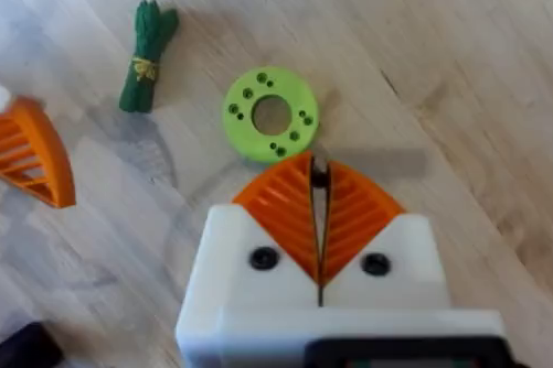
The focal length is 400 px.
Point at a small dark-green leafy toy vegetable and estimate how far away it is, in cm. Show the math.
Pixel: (147, 55)
Endpoints: (139, 113), (159, 7)
Apparent size = sqrt((159 - 139)^2 + (113 - 7)^2) = 108 px
Real size: about 9.6 cm
Depth = focal length * real size / apparent size = 400 * 9.6 / 108 = 35.6 cm
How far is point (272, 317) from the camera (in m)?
0.11
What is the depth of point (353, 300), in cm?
12.5
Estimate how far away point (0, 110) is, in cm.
19.1
